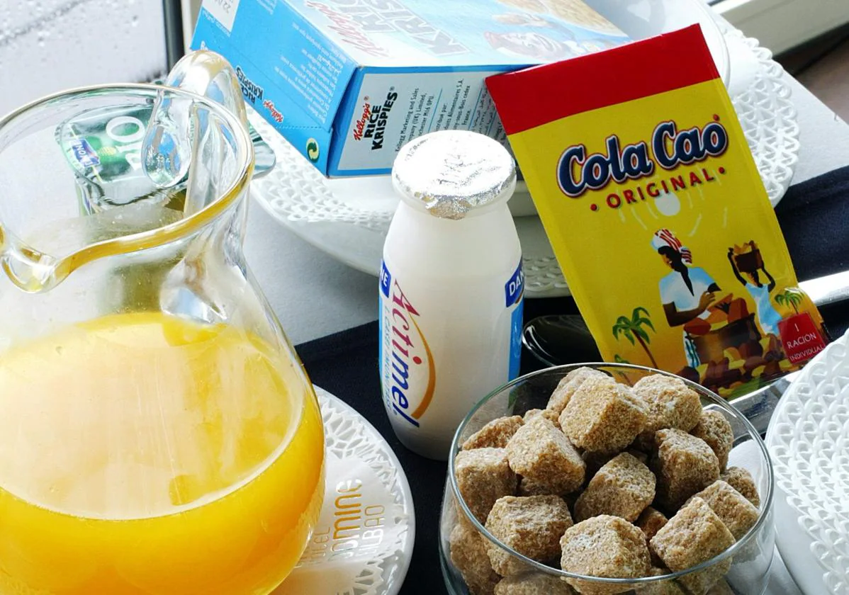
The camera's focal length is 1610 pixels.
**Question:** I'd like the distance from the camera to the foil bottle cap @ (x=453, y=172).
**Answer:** Around 457mm

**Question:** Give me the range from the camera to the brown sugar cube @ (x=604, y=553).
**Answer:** Around 399mm

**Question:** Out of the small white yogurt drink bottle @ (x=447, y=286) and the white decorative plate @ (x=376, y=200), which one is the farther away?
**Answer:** The white decorative plate

